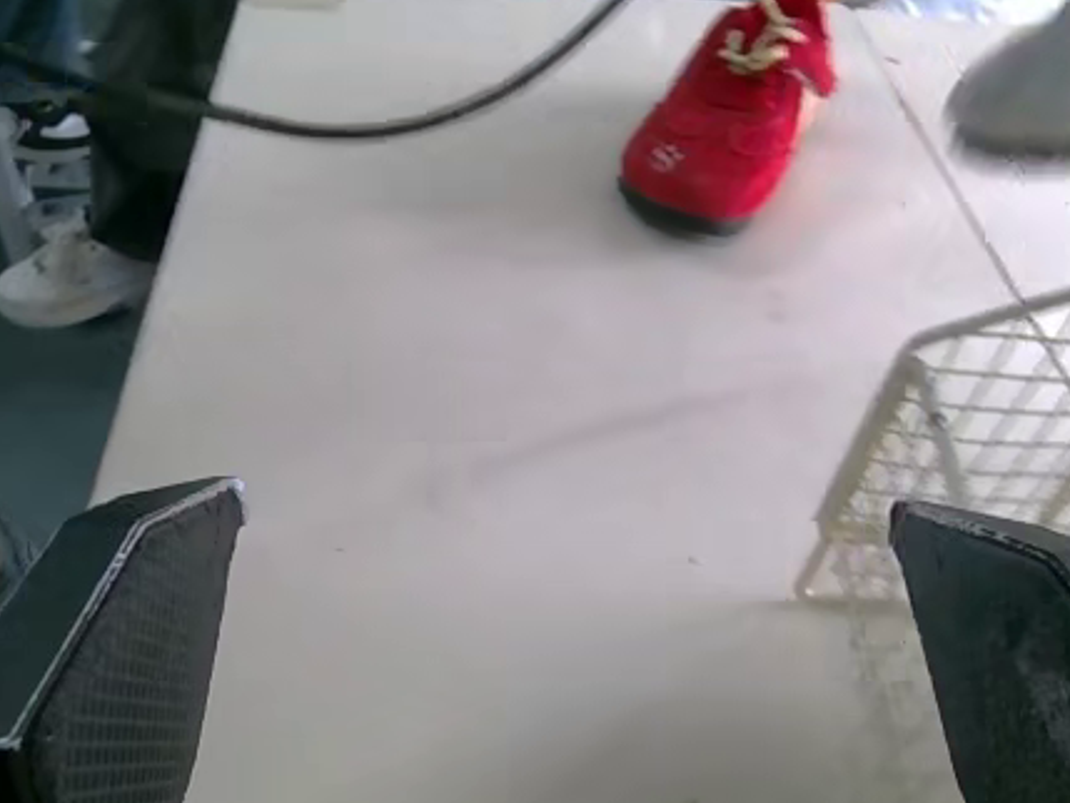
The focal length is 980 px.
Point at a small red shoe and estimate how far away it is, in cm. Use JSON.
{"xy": [709, 155], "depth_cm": 42.3}
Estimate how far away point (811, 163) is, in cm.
48.2
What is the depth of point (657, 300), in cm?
40.8
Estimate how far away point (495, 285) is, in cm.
40.9
